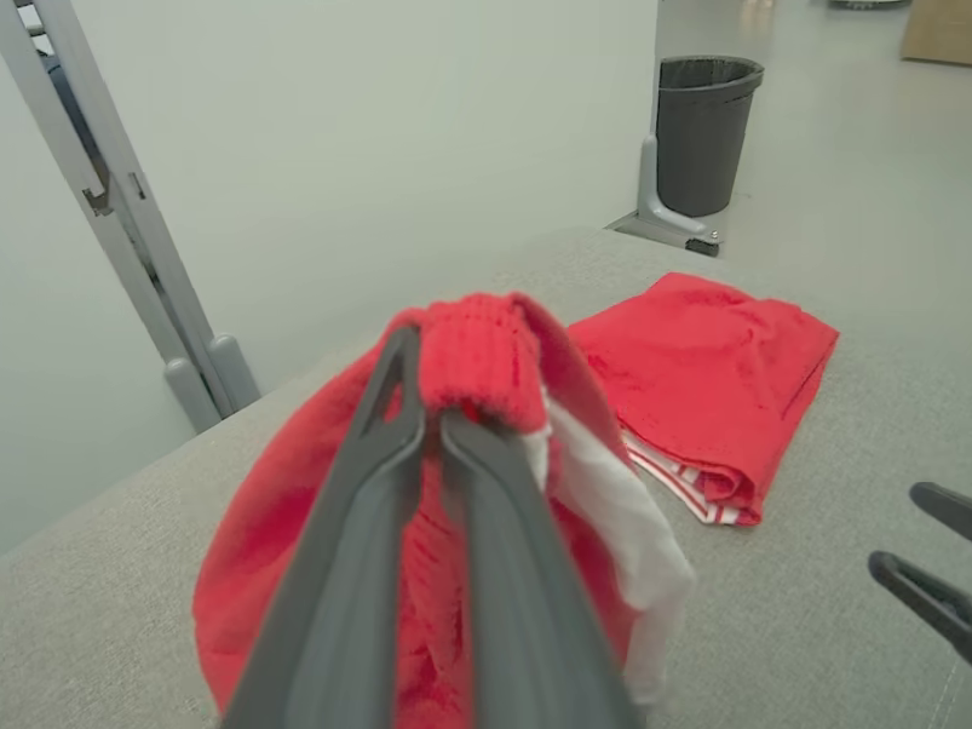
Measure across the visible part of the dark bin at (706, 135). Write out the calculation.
Physical span ≈ 19.5 cm
Endpoints: (656, 133), (743, 138)
Span in the image = √((743 − 656)² + (138 − 133)²) = 87 px
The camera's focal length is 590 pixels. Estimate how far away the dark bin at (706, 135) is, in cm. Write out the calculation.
Depth = focal length × physical span / span in the image = 590 × 19.5 / 87 = 132.2 cm
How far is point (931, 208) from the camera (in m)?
1.231
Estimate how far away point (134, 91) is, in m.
0.684
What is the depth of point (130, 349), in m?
0.792
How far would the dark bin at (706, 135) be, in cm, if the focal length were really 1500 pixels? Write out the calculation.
Depth = focal length × physical span / span in the image = 1500 × 19.5 / 87 = 336.2 cm
